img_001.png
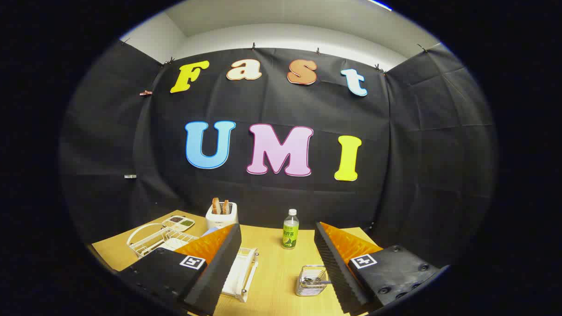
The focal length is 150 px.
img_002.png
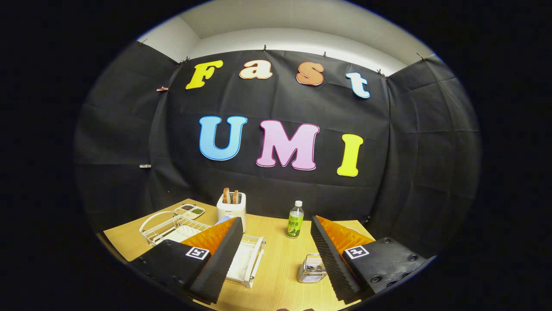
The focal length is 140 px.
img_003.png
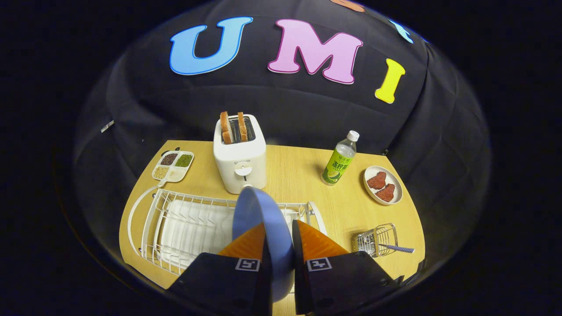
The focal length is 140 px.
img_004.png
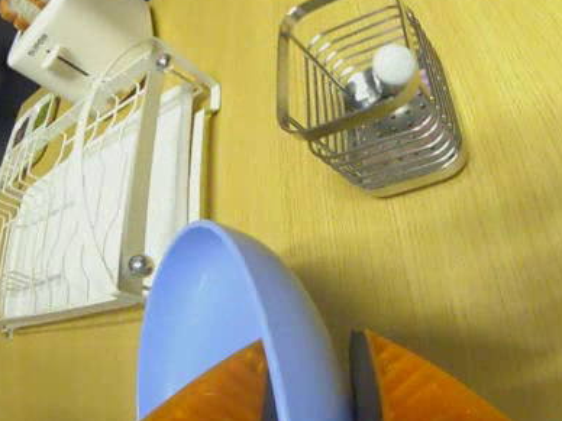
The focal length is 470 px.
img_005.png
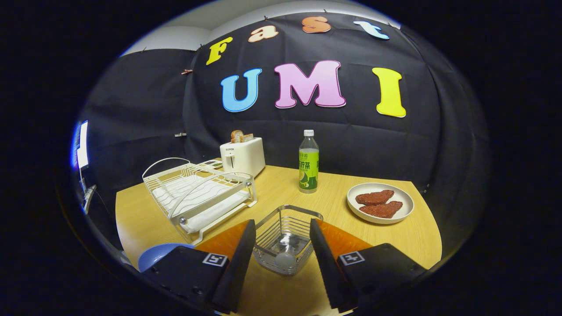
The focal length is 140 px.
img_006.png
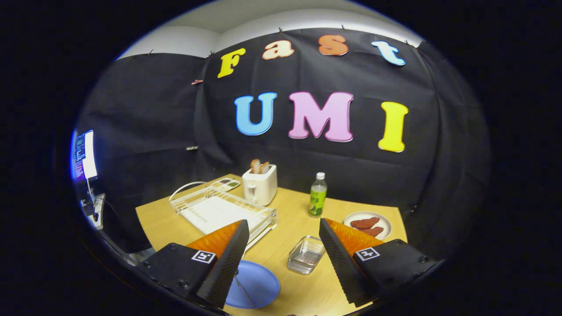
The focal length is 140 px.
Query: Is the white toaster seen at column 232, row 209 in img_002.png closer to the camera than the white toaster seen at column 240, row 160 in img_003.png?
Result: no
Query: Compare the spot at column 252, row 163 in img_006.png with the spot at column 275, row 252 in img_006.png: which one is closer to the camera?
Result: spot at column 275, row 252 in img_006.png
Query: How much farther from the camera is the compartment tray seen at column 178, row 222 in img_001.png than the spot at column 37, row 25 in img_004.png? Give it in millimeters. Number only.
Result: 134
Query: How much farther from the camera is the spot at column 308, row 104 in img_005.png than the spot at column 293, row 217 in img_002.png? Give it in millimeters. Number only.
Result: 92
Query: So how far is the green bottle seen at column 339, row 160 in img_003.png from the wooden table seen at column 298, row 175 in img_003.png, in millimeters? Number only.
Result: 156
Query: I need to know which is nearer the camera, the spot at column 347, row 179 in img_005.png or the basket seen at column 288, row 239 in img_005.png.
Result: basket seen at column 288, row 239 in img_005.png
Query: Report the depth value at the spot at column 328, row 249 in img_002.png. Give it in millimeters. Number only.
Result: 79
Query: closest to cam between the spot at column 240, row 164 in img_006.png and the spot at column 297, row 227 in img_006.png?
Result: spot at column 297, row 227 in img_006.png
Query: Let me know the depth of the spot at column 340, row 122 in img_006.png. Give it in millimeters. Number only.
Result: 664
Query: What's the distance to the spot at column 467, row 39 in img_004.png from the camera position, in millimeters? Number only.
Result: 290
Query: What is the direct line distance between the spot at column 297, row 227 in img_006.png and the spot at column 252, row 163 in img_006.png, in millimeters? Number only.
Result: 377
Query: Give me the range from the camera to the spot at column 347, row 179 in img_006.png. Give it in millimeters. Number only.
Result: 733
